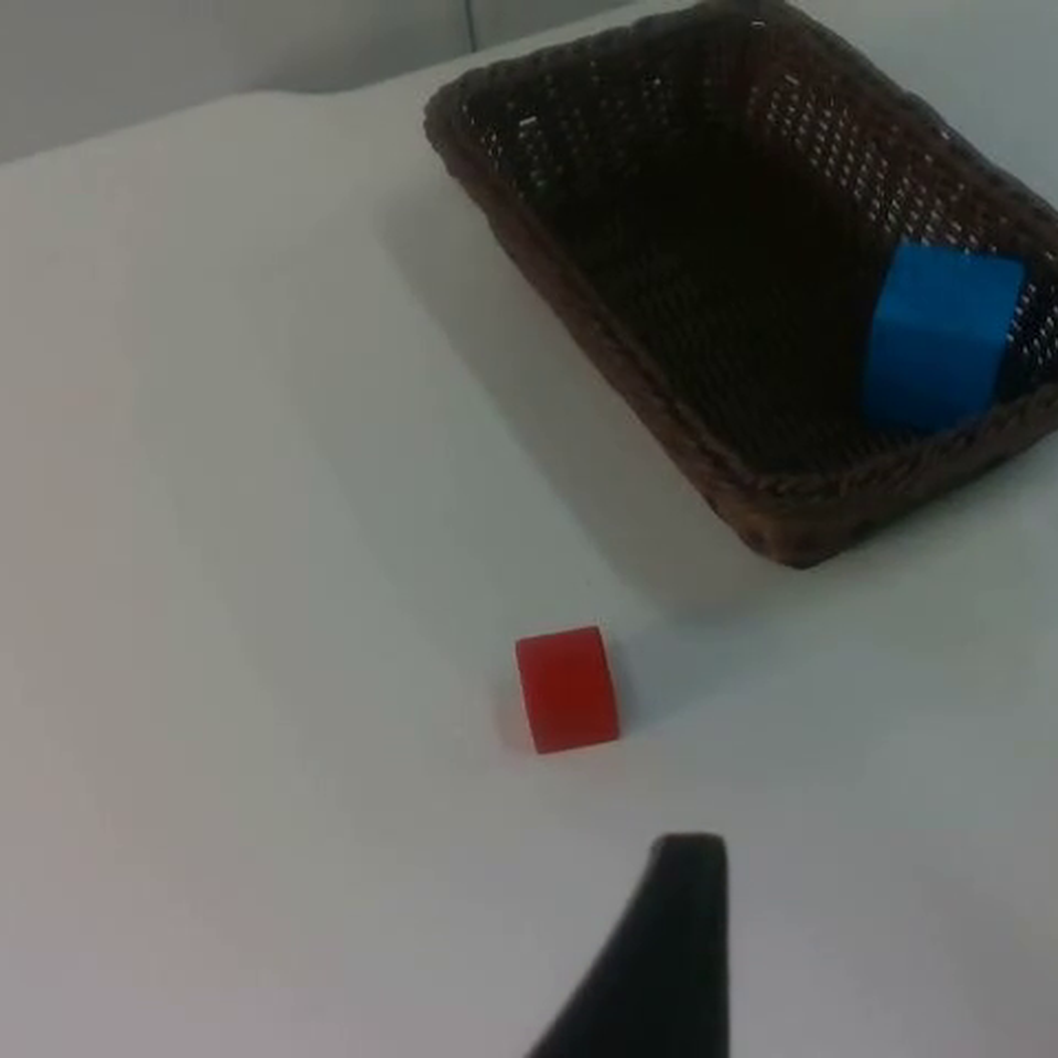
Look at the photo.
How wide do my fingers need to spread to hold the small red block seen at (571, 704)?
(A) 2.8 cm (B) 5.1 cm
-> (A)
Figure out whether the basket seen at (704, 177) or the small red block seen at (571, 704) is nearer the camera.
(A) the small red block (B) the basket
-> (A)
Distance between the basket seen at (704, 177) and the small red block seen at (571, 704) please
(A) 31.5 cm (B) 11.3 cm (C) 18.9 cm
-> (A)
